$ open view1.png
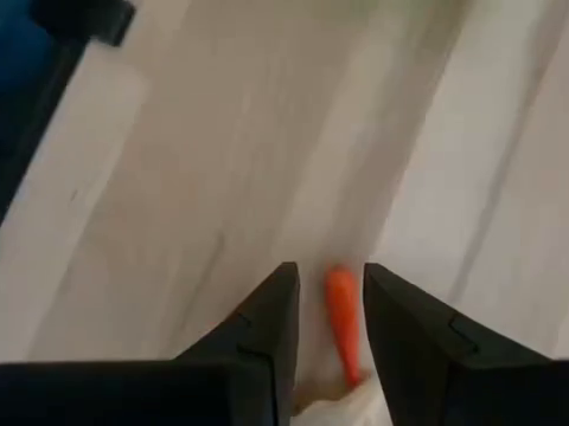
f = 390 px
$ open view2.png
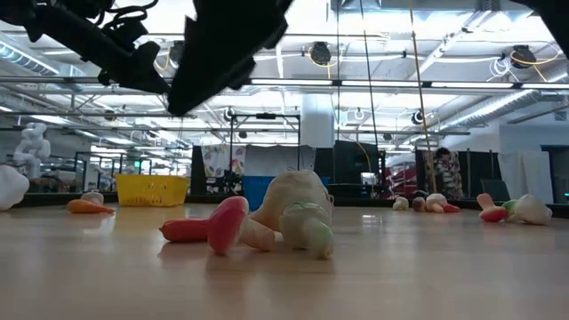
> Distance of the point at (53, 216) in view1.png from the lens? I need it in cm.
19.9 cm
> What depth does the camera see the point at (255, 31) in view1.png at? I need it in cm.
20.3 cm
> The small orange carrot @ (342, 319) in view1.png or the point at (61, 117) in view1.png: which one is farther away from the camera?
The point at (61, 117) in view1.png
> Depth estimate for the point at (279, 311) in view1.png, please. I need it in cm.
7.5 cm
